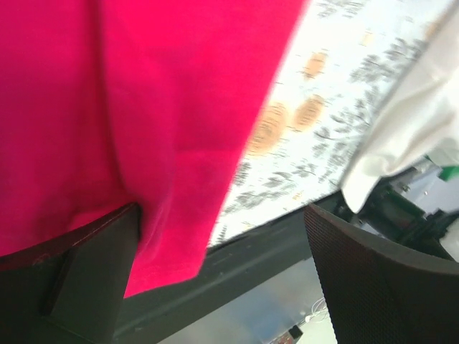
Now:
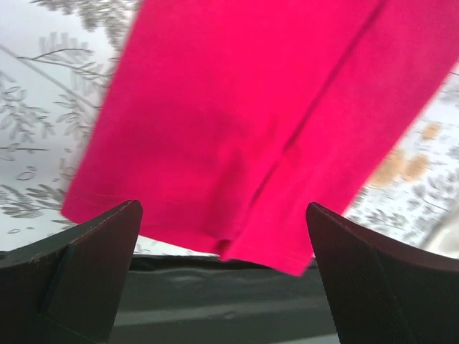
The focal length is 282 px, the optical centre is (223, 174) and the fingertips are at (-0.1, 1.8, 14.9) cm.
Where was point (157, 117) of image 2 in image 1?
out of view
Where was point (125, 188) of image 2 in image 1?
out of view
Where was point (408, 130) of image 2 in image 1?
[277, 77]
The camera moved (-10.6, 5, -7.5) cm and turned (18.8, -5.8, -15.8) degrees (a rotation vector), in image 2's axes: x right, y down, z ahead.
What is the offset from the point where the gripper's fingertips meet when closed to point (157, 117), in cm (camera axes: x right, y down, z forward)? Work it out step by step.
In image 1: out of view, so can't triangulate
Depth ≈ 17.0 cm
Right of the camera = (x - centre x) · depth / focal length = (157 - 223) · 17.0 / 282 = -4.0 cm
Down from the camera = (y - centre y) · depth / focal length = (117 - 174) · 17.0 / 282 = -3.4 cm
Offset = (right, down, depth) - fingertips = (-4.0, -3.4, 17.0) - (-0.1, 1.8, 14.9) = (-3.9, -5.2, 2.1) cm
Between the fingers? no
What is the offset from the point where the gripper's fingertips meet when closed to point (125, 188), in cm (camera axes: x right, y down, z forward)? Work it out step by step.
In image 1: out of view, so can't triangulate
Depth ≈ 18.4 cm
Right of the camera = (x - centre x) · depth / focal length = (125 - 223) · 18.4 / 282 = -6.4 cm
Down from the camera = (y - centre y) · depth / focal length = (188 - 174) · 18.4 / 282 = 0.9 cm
Offset = (right, down, depth) - fingertips = (-6.4, 0.9, 18.4) - (-0.1, 1.8, 14.9) = (-6.3, -0.9, 3.5) cm
Between the fingers? no
